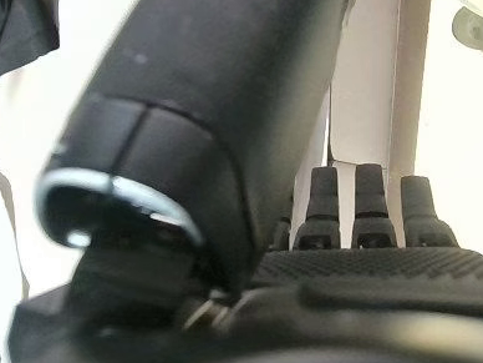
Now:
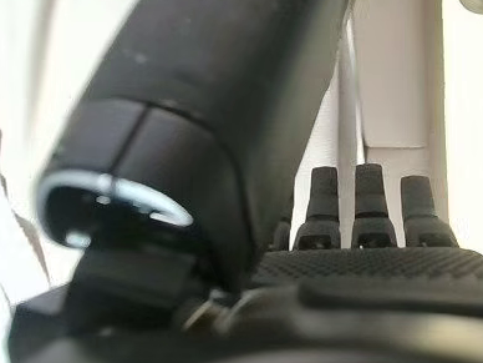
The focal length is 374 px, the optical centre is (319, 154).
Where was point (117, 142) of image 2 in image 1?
on the gripper
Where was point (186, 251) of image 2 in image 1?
on the gripper
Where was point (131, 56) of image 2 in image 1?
on the gripper
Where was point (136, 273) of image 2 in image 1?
on the gripper
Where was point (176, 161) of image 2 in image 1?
on the gripper
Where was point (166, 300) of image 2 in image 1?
on the gripper
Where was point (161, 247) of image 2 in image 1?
on the gripper
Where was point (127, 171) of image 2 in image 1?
on the gripper
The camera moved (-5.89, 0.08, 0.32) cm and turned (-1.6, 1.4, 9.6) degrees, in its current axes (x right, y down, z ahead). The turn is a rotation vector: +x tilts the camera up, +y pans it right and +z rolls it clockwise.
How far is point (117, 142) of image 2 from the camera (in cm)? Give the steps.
In image 1: it moves with the camera, so can't triangulate
Estimated depth: about 5.2 cm
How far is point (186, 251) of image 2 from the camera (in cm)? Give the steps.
In image 1: it moves with the camera, so can't triangulate
Estimated depth: about 5.7 cm
